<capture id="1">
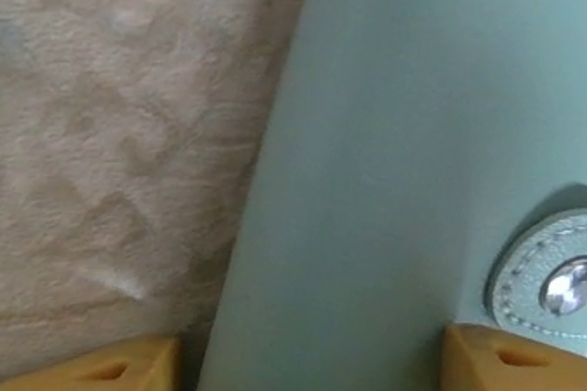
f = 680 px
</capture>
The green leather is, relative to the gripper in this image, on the right.
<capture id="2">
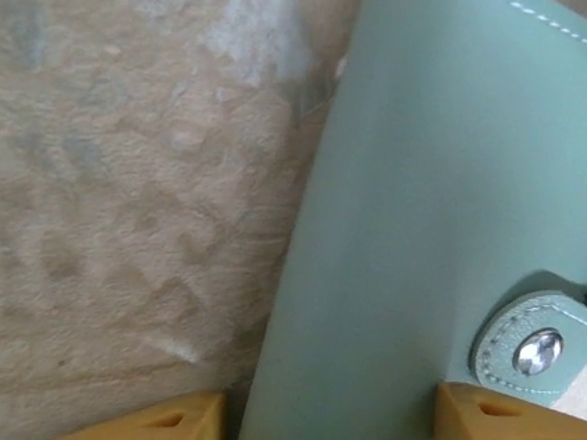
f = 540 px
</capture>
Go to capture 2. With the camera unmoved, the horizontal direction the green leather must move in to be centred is left.
